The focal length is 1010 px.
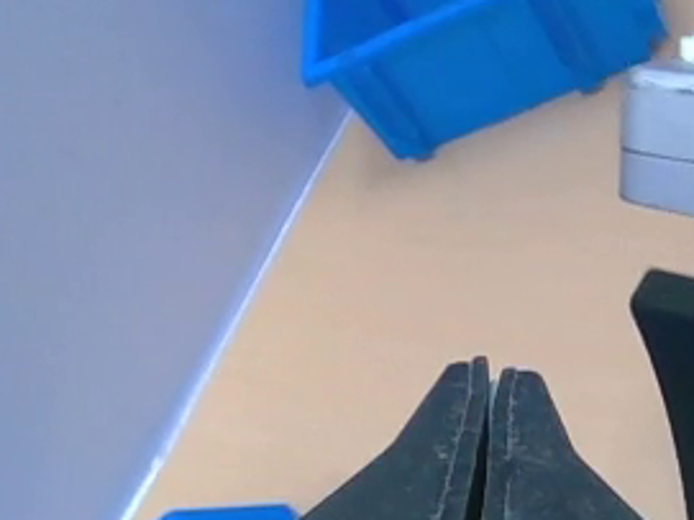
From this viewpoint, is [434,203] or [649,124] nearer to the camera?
[649,124]

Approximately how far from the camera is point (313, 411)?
0.674 metres

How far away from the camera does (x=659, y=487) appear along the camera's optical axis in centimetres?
50.9

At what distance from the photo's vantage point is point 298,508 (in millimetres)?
634

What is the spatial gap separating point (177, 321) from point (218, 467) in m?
0.113

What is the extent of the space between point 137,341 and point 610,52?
382 mm

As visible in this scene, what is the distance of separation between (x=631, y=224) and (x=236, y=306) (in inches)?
12.09

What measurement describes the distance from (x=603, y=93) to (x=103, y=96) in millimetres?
334

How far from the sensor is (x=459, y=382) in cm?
13.6

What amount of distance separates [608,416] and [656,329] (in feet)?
1.177

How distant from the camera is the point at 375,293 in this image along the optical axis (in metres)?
0.705

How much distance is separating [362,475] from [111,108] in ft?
2.014

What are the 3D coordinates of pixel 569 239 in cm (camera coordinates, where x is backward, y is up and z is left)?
(-63.8, 1.3, -14.4)

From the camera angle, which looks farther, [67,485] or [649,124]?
[67,485]

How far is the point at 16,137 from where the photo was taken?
0.641m

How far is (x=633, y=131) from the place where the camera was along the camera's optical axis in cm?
16.2

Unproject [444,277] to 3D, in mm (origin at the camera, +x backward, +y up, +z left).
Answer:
(-678, -12, -67)

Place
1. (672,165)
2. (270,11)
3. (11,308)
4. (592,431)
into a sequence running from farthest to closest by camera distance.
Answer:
1. (270,11)
2. (11,308)
3. (592,431)
4. (672,165)

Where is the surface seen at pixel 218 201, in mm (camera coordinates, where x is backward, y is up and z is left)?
(-757, 42, 89)

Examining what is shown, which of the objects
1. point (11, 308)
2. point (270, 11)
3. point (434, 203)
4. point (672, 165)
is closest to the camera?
point (672, 165)

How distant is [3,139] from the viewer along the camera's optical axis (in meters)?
0.636

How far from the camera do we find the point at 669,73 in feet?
0.510
